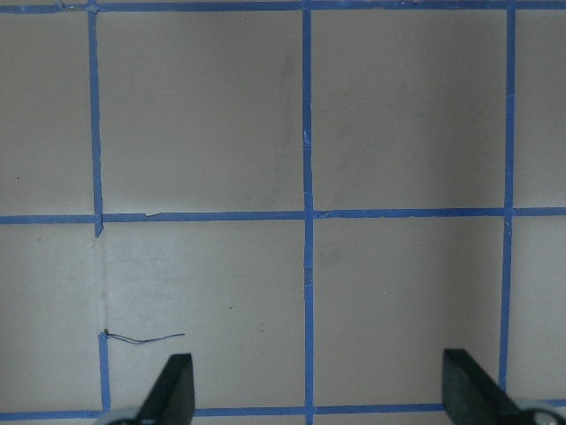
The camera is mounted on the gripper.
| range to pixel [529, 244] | 49.1 centimeters |
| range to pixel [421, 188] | 48.4 centimeters |
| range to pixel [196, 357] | 49.5 centimeters |
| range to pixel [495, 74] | 47.5 centimeters |
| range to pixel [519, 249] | 49.2 centimeters |
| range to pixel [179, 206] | 48.0 centimeters |
